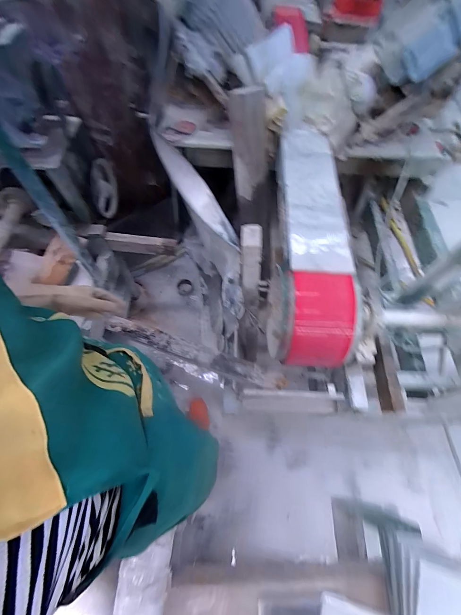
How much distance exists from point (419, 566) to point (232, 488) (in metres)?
0.819

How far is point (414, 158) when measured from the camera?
3.300ft

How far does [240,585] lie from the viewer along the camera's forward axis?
1.550 feet

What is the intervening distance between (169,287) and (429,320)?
1.136m

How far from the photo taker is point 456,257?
767 millimetres

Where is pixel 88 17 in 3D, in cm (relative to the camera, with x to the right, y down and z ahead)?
(-48.4, -98.6, 90.9)

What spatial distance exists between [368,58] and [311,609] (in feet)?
4.318

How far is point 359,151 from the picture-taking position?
0.925 metres

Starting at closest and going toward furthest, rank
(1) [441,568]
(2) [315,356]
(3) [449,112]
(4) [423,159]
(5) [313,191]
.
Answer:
(1) [441,568] < (2) [315,356] < (5) [313,191] < (4) [423,159] < (3) [449,112]

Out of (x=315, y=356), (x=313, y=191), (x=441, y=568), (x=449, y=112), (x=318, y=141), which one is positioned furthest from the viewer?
(x=449, y=112)

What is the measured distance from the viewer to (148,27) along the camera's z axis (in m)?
0.805

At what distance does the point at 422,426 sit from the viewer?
3.955 feet

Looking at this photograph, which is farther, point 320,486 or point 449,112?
point 449,112

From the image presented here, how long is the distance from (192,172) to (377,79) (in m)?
0.640

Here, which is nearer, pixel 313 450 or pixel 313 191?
pixel 313 191

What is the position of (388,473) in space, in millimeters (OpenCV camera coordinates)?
(646, 676, 1090)

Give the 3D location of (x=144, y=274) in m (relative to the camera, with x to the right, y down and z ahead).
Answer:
(-0.476, -0.185, 1.486)

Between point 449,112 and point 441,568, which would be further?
point 449,112

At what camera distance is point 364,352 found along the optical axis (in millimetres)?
722

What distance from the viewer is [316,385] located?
3.037 feet

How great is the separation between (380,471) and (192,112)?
157.6 cm

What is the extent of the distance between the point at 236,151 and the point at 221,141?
0.061m

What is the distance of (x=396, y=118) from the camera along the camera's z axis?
33.70 inches
